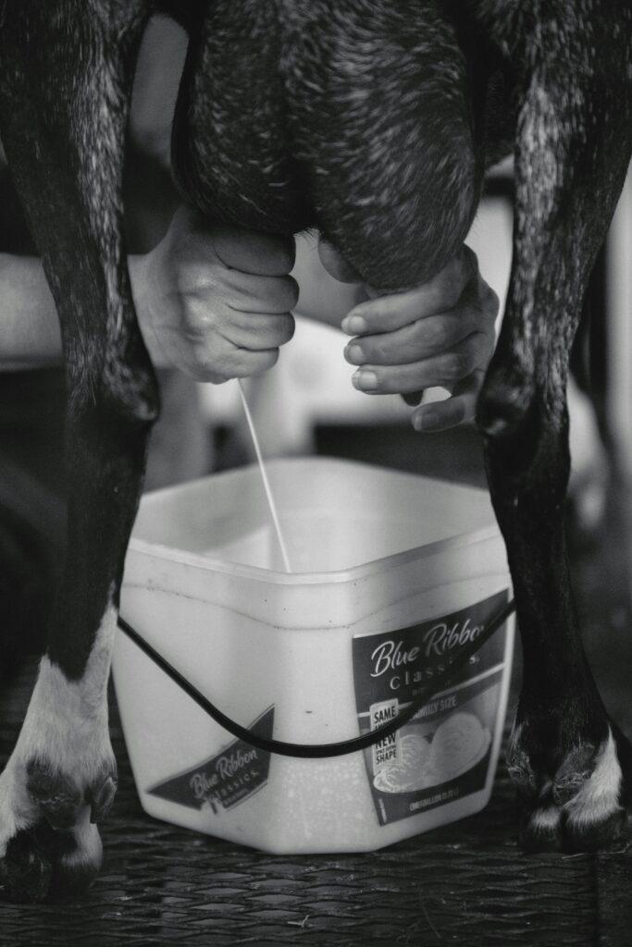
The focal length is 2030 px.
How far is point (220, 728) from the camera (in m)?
1.09
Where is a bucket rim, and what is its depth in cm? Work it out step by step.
Pixel: (308, 578)
Endpoints: (126, 563), (499, 538)
Apparent size = √((499 − 126)² + (563 − 538)²) = 374 px
Physical size ≈ 19.7 cm
Distance from the camera = focal length × physical size / apparent size = 2030 × 19.7 / 374 = 106.9 cm
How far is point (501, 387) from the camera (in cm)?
95.3
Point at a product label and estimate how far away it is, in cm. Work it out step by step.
Pixel: (440, 721)
Endpoints: (402, 818), (454, 612)
Apparent size = √((454 − 402)² + (818 − 612)²) = 212 px
Physical size ≈ 11.5 cm
Distance from the camera = focal length × physical size / apparent size = 2030 × 11.5 / 212 = 110.1 cm
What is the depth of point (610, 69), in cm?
93.0
